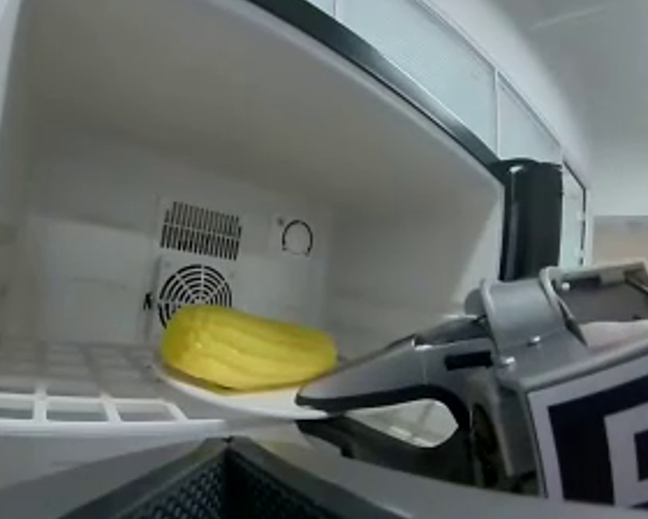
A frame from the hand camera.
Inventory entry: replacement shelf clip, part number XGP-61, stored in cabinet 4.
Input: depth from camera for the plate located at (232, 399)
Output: ~7.1 in.
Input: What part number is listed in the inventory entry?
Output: XGP-61
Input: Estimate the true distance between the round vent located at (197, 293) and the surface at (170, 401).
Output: ~6.5 in.
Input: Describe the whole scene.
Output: A robot or hand-held gripper reaches into a white, fridge-like compartment and closes on the edge of a white plate holding a yellow, corn-like object. The plate sits by a slotted white shelf, with vents on the back wall. A dark bin with a textured inside is below, and part of a black-and-white square marker shows on the gripper.
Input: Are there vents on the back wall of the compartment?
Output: Yes, there are.
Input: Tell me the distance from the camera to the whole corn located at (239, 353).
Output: ~7.6 in.
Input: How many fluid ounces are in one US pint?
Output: 16 fluid ounces
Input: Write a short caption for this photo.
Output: Gripper at a plate in a fridge
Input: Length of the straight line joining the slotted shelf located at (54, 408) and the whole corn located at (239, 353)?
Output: ~4.1 in.
